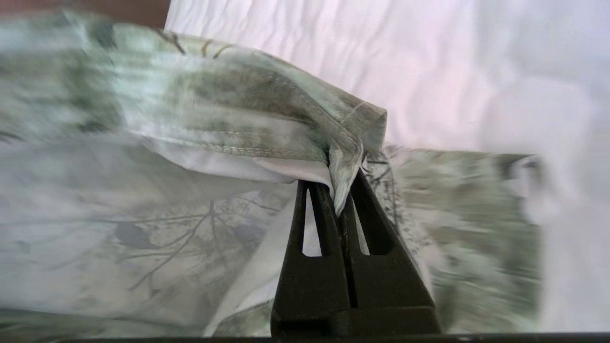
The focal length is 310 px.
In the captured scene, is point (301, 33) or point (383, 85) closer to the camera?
point (383, 85)

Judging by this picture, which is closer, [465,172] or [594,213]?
[594,213]

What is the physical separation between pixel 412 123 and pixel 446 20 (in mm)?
82

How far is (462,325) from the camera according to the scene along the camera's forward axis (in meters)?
0.21

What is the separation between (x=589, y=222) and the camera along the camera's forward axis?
0.535 ft

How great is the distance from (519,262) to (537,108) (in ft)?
0.32

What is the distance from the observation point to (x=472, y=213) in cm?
21.2

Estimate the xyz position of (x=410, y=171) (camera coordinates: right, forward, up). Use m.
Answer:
(0.082, 0.245, 0.002)

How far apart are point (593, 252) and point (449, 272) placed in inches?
3.19

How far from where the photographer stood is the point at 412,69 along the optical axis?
254mm

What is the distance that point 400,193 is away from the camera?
0.809 feet

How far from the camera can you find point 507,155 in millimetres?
197

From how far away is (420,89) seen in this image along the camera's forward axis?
0.25 meters

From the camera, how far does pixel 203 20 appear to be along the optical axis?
0.57 meters

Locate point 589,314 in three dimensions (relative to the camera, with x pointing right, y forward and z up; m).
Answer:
(0.153, 0.166, -0.077)

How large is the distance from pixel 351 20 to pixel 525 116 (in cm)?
19.7

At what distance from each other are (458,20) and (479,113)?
0.246 feet

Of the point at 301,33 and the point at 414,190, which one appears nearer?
the point at 414,190

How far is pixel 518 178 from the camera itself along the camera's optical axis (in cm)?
19.1

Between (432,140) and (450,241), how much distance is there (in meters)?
0.08

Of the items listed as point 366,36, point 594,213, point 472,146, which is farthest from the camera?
point 366,36

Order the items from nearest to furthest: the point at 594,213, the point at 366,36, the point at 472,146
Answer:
1. the point at 594,213
2. the point at 472,146
3. the point at 366,36

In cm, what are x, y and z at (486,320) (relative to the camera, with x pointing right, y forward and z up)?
(11.8, 20.0, -9.7)
